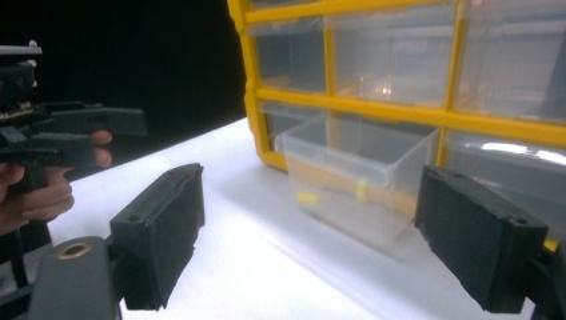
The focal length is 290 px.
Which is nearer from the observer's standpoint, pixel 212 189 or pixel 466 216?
pixel 466 216

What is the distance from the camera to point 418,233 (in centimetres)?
28.2

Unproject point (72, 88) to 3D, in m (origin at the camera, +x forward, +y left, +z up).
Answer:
(0.531, 0.386, 0.134)

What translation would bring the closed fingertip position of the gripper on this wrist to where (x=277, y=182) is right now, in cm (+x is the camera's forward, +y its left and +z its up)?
(29.4, 1.6, -2.1)

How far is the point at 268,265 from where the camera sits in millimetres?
269

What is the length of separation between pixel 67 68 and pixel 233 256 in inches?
19.72

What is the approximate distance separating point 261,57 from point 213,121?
29.6cm

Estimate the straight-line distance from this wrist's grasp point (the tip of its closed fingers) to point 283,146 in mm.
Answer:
163

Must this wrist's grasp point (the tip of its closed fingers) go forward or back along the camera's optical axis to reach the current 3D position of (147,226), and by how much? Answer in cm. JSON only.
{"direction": "back", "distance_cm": 5.0}

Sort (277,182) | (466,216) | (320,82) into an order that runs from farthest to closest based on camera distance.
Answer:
1. (277,182)
2. (320,82)
3. (466,216)

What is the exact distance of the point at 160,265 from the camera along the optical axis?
0.067 metres

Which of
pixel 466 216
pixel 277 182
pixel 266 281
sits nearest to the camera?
pixel 466 216

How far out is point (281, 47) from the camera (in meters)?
0.346

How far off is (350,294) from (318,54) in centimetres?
23.7

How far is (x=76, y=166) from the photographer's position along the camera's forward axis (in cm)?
21.4

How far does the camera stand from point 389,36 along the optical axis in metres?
0.253

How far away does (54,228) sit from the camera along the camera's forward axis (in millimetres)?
369

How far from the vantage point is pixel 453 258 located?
0.081m

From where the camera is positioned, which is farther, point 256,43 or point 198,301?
point 256,43

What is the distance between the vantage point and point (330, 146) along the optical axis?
0.324 m

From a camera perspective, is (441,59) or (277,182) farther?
(277,182)

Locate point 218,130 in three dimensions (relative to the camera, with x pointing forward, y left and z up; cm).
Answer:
(62.5, 13.7, 6.4)

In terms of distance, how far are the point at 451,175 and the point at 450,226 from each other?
16 mm

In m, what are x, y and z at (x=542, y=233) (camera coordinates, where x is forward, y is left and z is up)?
(0.062, -0.056, -0.016)

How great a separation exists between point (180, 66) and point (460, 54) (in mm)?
519

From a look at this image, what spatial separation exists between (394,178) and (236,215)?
0.660 ft

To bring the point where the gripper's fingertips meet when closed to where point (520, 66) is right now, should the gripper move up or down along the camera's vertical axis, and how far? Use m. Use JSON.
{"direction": "up", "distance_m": 0.072}
